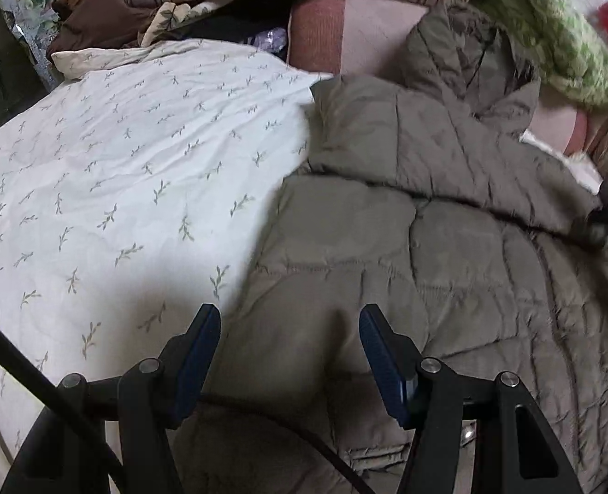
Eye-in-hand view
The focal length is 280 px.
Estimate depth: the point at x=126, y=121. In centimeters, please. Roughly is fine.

31

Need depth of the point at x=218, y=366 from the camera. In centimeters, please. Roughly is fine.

13

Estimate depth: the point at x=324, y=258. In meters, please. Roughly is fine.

0.17

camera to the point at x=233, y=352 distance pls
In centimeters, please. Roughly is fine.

13

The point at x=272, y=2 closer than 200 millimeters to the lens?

No.

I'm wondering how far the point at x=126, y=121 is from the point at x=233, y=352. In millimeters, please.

352

